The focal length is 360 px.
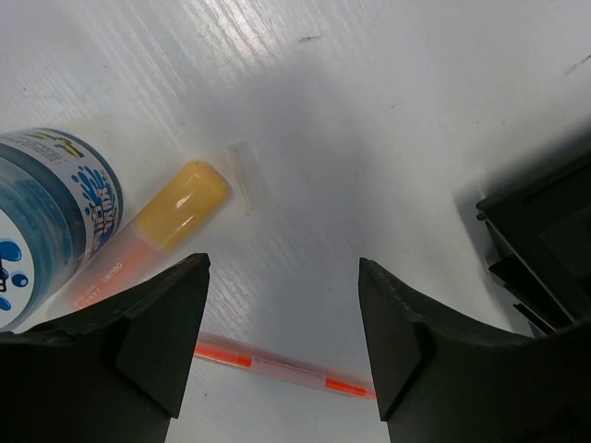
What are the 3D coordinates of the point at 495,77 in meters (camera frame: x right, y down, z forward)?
(0.097, -0.071, 0.174)

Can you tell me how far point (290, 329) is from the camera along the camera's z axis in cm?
21.3

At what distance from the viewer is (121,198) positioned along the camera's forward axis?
0.174 meters

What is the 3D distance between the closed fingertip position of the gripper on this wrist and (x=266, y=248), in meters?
0.045

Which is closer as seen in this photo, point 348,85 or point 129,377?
point 129,377

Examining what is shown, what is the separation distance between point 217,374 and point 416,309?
0.166 m

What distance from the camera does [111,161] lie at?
170 mm

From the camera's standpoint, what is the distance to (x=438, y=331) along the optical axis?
7.2 cm

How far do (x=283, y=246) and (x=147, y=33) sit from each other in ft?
0.383

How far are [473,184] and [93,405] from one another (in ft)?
0.625

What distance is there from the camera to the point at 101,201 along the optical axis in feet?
0.503

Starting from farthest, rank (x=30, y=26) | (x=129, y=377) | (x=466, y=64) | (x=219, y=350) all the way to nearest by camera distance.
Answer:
(x=219, y=350), (x=466, y=64), (x=30, y=26), (x=129, y=377)

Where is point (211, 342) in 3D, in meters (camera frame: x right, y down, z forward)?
(-0.049, 0.069, 0.210)

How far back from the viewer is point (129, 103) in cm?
16.3

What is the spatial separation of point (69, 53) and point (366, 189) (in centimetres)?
14.8

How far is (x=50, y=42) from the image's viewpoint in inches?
5.97

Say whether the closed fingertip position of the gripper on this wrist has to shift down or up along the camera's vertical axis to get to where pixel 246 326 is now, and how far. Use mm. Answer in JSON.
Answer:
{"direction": "down", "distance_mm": 42}

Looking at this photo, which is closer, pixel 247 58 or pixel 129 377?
pixel 129 377

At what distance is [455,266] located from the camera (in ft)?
0.685

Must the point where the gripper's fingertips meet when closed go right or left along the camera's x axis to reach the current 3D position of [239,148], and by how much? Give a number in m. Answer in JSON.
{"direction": "left", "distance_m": 0.021}

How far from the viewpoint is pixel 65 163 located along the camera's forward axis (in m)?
0.140

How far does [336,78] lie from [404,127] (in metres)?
0.042

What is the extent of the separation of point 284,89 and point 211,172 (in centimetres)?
5.1

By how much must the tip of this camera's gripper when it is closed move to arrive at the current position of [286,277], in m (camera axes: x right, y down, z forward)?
(0.001, 0.012, 0.051)

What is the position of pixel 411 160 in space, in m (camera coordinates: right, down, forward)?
(0.059, -0.033, 0.185)

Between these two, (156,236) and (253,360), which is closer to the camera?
(156,236)

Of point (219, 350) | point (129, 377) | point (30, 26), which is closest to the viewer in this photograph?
point (129, 377)
